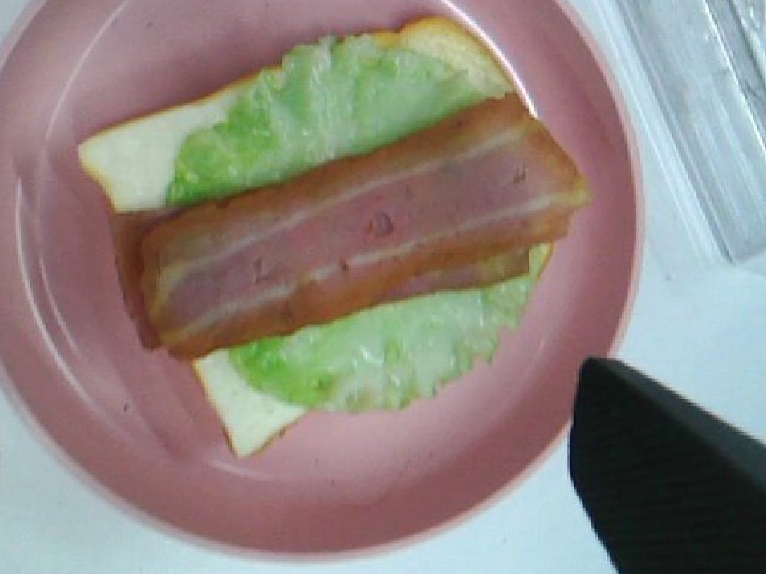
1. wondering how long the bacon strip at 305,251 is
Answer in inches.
5.4 inches.
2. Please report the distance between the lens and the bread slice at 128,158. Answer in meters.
0.214 meters.
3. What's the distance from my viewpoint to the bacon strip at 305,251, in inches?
8.6 inches.
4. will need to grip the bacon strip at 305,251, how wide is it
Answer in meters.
0.044 meters.
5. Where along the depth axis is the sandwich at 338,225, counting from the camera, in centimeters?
22.0 centimeters.
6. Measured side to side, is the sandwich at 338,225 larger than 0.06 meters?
Yes.
